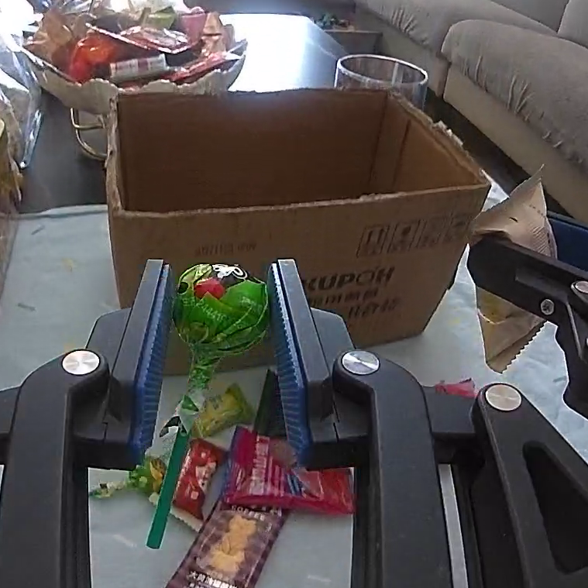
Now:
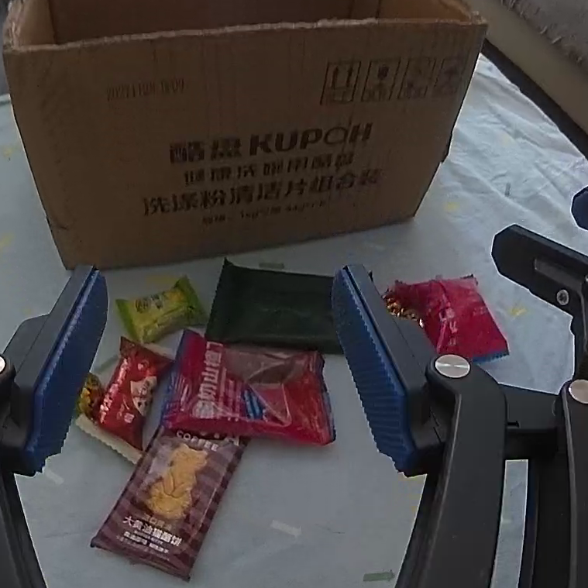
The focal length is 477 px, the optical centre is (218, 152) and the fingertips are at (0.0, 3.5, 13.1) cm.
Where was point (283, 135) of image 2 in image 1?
[325, 278]
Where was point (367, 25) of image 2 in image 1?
[398, 197]
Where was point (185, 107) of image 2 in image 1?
[254, 260]
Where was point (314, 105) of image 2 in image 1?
[351, 257]
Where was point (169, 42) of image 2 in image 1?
[247, 215]
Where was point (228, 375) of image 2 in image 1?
[274, 462]
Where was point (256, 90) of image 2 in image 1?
[309, 248]
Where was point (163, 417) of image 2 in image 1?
[221, 495]
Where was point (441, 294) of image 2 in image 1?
[444, 396]
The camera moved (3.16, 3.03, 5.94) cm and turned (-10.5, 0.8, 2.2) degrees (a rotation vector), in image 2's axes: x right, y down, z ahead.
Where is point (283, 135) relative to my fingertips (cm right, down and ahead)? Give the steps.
Match in image 1: (325, 278)
Lens distortion: too large to triangulate
Estimated depth: about 22.8 cm
Right of the camera = (x - centre x) * depth / focal length = (283 - 218) * 22.8 / 477 = 3.1 cm
Down from the camera = (y - centre y) * depth / focal length = (135 - 152) * 22.8 / 477 = -0.8 cm
Offset = (right, down, depth) - fingertips = (3.1, -0.8, 22.8) - (0.0, 3.5, 13.1) = (3.1, -4.3, 9.7) cm
Is that point where the fingertips would close? no
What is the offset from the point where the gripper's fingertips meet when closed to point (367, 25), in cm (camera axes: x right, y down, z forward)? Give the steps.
Match in image 1: (398, 197)
Lens distortion: too large to triangulate
Estimated depth: about 19.5 cm
Right of the camera: about 6.5 cm
Down from the camera: about -5.5 cm
Offset = (right, down, depth) - fingertips = (6.5, -5.5, 19.5) - (0.0, 3.5, 13.1) = (6.5, -9.0, 6.4) cm
Is that point where the fingertips would close? no
